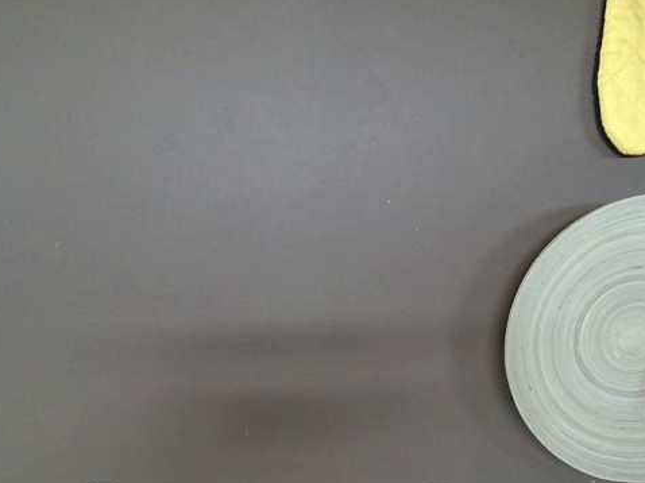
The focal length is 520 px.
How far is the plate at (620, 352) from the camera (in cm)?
54.2
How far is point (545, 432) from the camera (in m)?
0.540
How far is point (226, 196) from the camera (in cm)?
52.9
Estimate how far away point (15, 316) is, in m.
0.547
